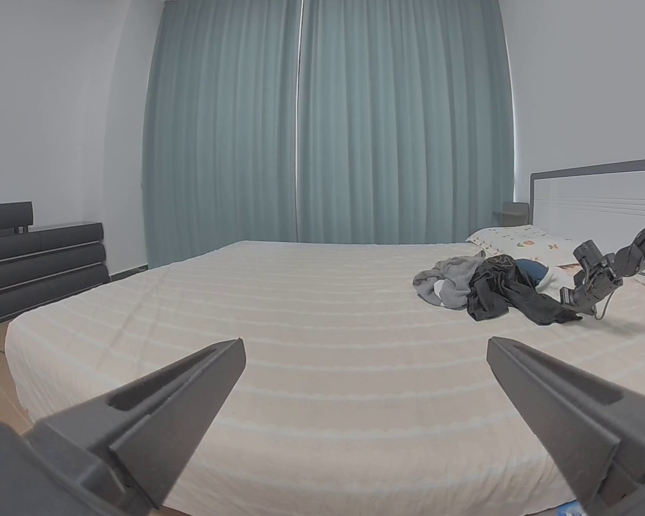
Which is farther out, point (458, 386) or point (251, 170)?
Looks like point (251, 170).
For my depth test, please say which of point (529, 323) and point (396, 160) is the farther object.
Farther: point (396, 160)
Tell me the distance between point (454, 389) and point (367, 97). Round it.
Straight line: 194 cm.
